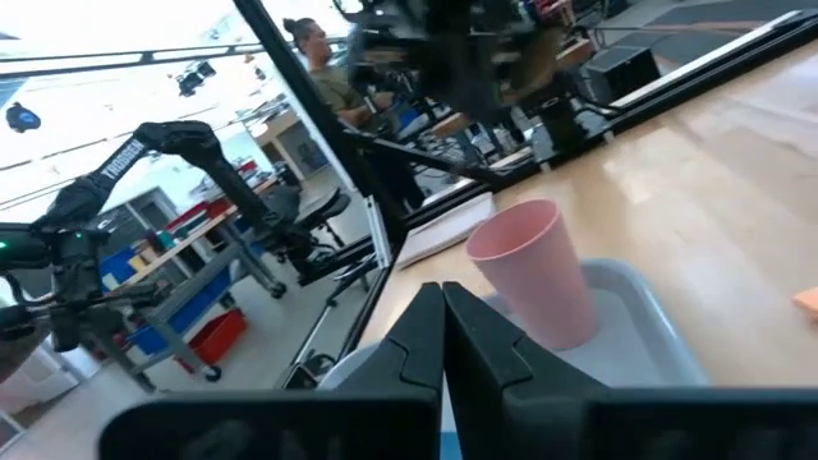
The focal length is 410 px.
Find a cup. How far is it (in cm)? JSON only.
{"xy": [520, 251], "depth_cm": 29.3}
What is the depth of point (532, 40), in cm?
36.9
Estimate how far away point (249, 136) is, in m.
5.27
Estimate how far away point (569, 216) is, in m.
0.53
